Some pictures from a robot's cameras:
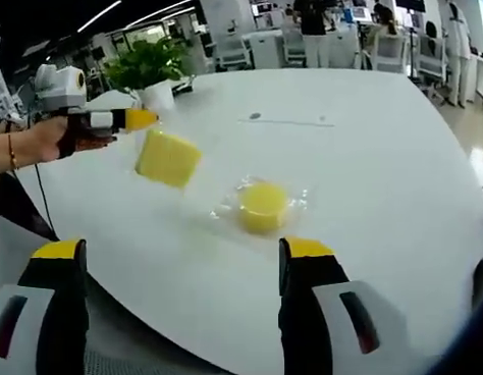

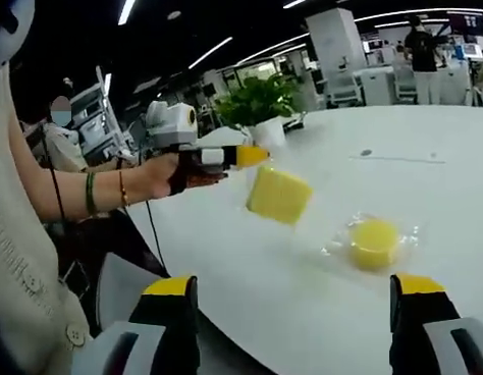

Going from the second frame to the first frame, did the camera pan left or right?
right

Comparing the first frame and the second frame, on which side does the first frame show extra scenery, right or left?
right

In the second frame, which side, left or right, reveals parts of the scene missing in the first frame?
left

